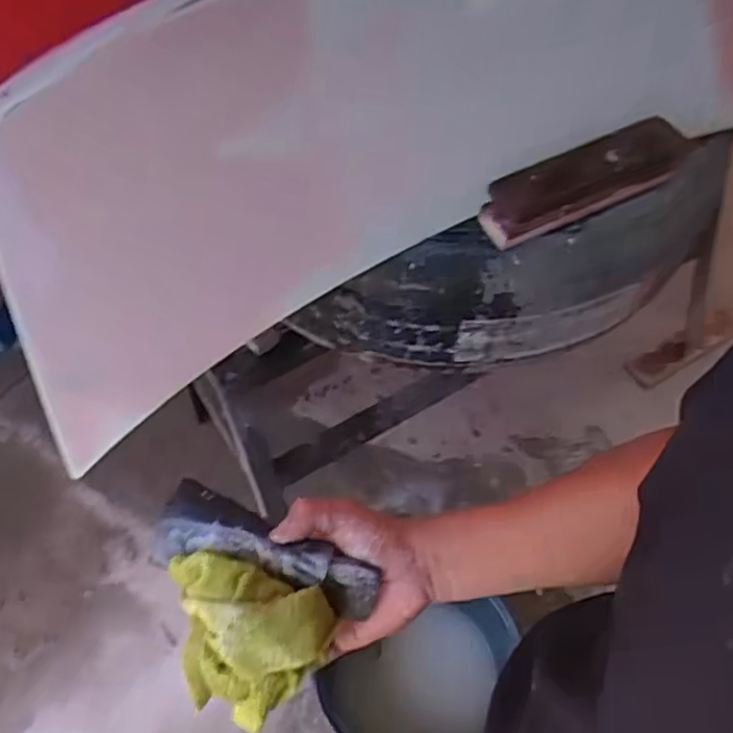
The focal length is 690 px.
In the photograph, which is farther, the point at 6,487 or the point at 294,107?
the point at 6,487

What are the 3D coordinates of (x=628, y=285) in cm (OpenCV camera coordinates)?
(32.0, -9.8, 84.3)

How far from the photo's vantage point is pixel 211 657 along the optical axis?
0.44 m

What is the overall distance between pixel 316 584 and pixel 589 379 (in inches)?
50.82

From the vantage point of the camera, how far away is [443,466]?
1603mm

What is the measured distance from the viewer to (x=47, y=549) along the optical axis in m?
1.46

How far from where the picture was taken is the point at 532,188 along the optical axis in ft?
2.45

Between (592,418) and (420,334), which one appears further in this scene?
(592,418)

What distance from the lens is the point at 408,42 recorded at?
0.55 meters

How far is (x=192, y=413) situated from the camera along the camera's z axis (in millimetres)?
1579

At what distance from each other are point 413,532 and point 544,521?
0.297 feet

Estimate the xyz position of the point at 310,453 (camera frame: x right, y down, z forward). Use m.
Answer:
(-0.094, 0.148, 1.172)

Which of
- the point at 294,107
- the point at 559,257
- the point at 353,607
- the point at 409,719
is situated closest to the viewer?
the point at 353,607

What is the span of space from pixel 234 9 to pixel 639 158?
46.0 centimetres

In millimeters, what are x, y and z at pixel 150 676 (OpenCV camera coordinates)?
(-408, 585, 1306)

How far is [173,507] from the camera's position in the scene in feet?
1.50

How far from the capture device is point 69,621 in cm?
136.8

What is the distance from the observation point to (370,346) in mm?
882

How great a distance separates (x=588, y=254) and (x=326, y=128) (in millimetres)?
328

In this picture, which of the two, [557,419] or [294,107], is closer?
[294,107]

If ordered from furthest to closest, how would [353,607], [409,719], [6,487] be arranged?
1. [6,487]
2. [409,719]
3. [353,607]

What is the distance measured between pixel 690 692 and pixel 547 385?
138.1 centimetres

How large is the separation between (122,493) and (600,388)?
1169mm
